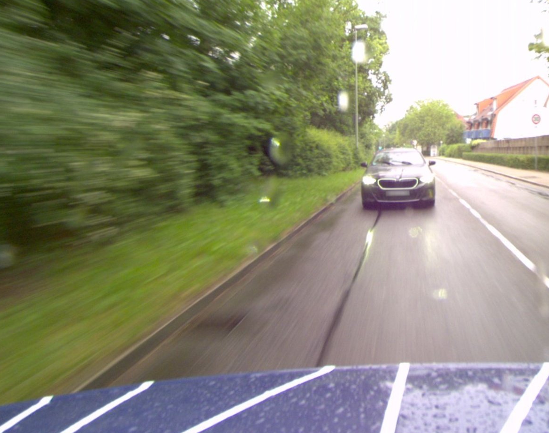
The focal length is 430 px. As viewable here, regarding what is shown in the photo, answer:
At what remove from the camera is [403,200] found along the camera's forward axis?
1068 cm

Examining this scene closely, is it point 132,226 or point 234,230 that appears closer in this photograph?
point 132,226

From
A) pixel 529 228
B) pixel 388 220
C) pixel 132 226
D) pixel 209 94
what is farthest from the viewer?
pixel 209 94

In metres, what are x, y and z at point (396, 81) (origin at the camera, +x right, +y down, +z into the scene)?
(10.60, -11.73, 35.28)

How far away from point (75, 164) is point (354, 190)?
37.8 ft

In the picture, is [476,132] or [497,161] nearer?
[497,161]

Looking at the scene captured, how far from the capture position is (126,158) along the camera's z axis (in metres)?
6.63

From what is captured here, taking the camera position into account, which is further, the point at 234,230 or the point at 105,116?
the point at 234,230

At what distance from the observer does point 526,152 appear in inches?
1000

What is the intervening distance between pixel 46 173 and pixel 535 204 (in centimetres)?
1083

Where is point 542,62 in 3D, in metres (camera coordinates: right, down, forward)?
(10.42, -5.93, 14.10)

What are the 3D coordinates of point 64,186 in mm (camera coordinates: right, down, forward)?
(-1854, -328, 4847)

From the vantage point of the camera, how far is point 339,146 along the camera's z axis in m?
21.3

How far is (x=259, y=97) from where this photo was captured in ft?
37.3

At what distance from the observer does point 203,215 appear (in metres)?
8.80

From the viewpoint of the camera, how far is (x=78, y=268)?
17.3 feet

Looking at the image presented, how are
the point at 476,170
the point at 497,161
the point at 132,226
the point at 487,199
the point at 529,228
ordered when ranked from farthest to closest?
the point at 497,161, the point at 476,170, the point at 487,199, the point at 529,228, the point at 132,226

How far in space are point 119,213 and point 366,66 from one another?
85.9ft

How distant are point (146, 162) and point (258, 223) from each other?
2.46 metres

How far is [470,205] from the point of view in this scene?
10.7 meters

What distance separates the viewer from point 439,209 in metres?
10.5

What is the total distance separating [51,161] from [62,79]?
7.99ft

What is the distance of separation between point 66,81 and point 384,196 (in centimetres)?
634
